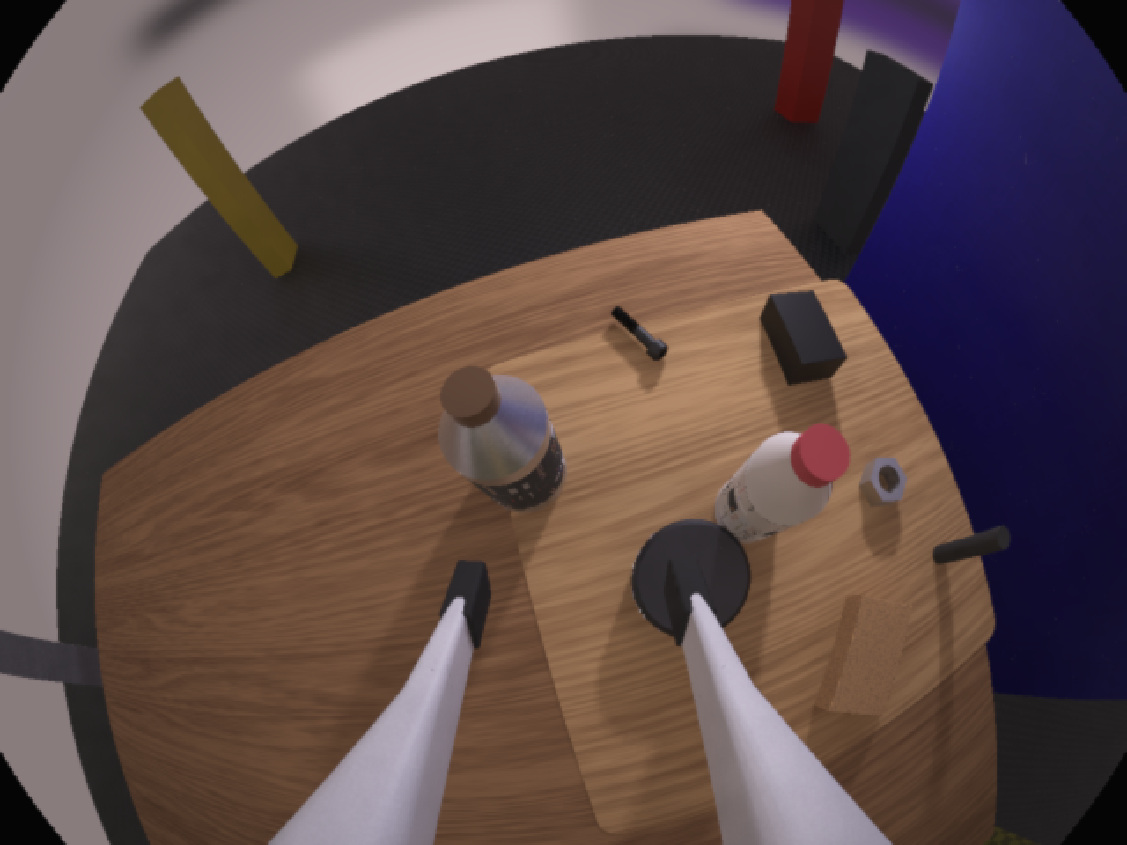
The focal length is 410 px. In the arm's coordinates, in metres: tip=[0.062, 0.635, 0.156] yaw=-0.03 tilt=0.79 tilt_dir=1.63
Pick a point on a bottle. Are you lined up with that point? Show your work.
Bottle: at (500, 439)
Going straight down, the gripper lands at: (596, 584)
Error right in the picture ≈ -0.044 m
Error up in the picture ≈ 0.076 m
Picture right, in the arm's axes = (cos(yaw), sin(yaw)) = (cos(-0.03), sin(-0.03)) = (1.000, -0.030)
Picture up, in the arm's axes = (-sin(yaw), cos(yaw)) = (0.030, 1.000)
Move = error right × picture right + error up × picture up = -0.044 × (1.000, -0.030) + 0.076 × (0.030, 1.000) = (-0.042, 0.077) m
Target = tip + move = (0.062, 0.635) + (-0.042, 0.077) = (0.020, 0.712) m
Distance to move = √((-0.042)² + 0.077²) = 0.088 m
Lined up (within 0.02 m)? 0.088 ≥ 0.02, so no
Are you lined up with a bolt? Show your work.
Bolt: at (650, 345)
Going straight down, the gripper lands at: (596, 584)
Error right in the picture ≈ 0.056 m
Error up in the picture ≈ 0.198 m
Picture right, in the arm's axes = (cos(yaw), sin(yaw)) = (cos(-0.03), sin(-0.03)) = (1.000, -0.030)
Picture up, in the arm's axes = (-sin(yaw), cos(yaw)) = (0.030, 1.000)
Move = error right × picture right + error up × picture up = 0.056 × (1.000, -0.030) + 0.198 × (0.030, 1.000) = (0.062, 0.196) m
Target = tip + move = (0.062, 0.635) + (0.062, 0.196) = (0.124, 0.831) m
Distance to move = √(0.062² + 0.196²) = 0.206 m
Lined up (within 0.02 m)? 0.206 ≥ 0.02, so no
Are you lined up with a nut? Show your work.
Nut: at (890, 477)
Going straight down, the gripper lands at: (596, 584)
Error right in the picture ≈ 0.270 m
Error up in the picture ≈ 0.060 m
Picture right, in the arm's axes = (cos(yaw), sin(yaw)) = (cos(-0.03), sin(-0.03)) = (1.000, -0.030)
Picture up, in the arm's axes = (-sin(yaw), cos(yaw)) = (0.030, 1.000)
Move = error right × picture right + error up × picture up = 0.270 × (1.000, -0.030) + 0.060 × (0.030, 1.000) = (0.272, 0.052) m
Target = tip + move = (0.062, 0.635) + (0.272, 0.052) = (0.334, 0.687) m
Distance to move = √(0.272² + 0.052²) = 0.277 m
Lined up (within 0.02 m)? 0.277 ≥ 0.02, so no
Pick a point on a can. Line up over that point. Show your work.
Can: at (714, 560)
Going straight down, the gripper lands at: (596, 584)
Error right in the picture ≈ 0.083 m
Error up in the picture ≈ 0.010 m
Picture right, in the arm's axes = (cos(yaw), sin(yaw)) = (cos(-0.03), sin(-0.03)) = (1.000, -0.030)
Picture up, in the arm's axes = (-sin(yaw), cos(yaw)) = (0.030, 1.000)
Move = error right × picture right + error up × picture up = 0.083 × (1.000, -0.030) + 0.010 × (0.030, 1.000) = (0.083, 0.008) m
Target = tip + move = (0.062, 0.635) + (0.083, 0.008) = (0.145, 0.643) m
Distance to move = √(0.083² + 0.008²) = 0.083 m
Lined up already (within 0.02 m)? 0.083 ≥ 0.02, so no
